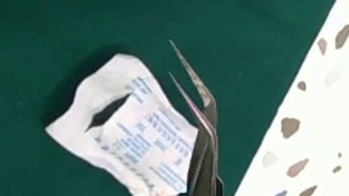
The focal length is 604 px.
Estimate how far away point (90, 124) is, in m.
0.272
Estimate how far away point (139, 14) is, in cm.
27.9
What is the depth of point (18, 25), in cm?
24.2
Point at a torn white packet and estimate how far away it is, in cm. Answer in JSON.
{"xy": [135, 133], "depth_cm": 28.8}
